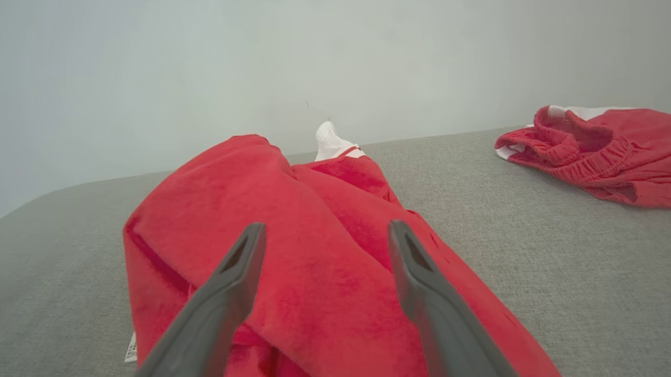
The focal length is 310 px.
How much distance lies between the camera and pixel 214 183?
24.0 cm

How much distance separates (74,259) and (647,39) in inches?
32.33

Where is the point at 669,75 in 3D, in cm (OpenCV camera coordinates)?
(53.7, -18.3, 47.6)

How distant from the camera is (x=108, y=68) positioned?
0.61m

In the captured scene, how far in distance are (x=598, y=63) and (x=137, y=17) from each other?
779mm

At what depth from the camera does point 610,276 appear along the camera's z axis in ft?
0.58

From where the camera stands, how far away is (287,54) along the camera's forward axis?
21.91 inches

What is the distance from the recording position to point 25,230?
401 mm

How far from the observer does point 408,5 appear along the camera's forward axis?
49.8 cm

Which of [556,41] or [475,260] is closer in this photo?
[475,260]

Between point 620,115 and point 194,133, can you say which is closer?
point 620,115

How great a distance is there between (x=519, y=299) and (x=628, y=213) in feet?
0.42

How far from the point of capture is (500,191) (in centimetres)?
27.1

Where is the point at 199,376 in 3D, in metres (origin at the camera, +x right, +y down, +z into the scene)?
(-0.028, 0.039, 0.059)

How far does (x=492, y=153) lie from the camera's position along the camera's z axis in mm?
343

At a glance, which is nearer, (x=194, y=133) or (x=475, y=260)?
(x=475, y=260)

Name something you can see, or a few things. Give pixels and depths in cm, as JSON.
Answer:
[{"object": "garment", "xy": [312, 274], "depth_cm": 16.3}]

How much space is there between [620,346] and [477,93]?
474mm
